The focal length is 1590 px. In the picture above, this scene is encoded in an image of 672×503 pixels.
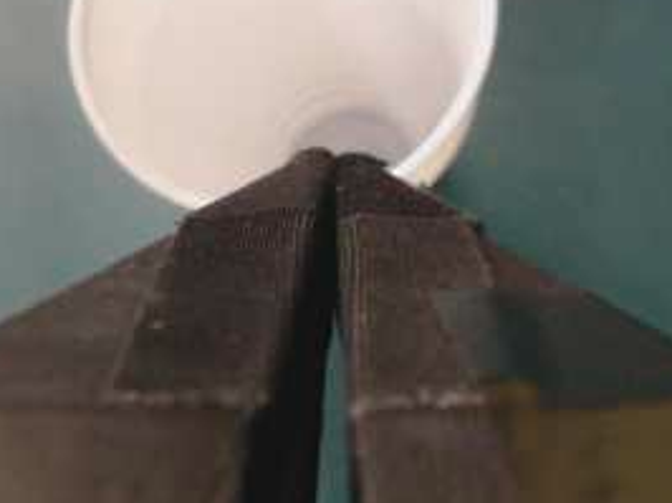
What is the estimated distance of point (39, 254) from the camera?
35.5 cm

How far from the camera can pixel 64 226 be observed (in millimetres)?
356

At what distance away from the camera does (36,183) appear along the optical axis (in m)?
0.361

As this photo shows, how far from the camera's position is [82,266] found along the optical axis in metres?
0.351

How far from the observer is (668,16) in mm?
346
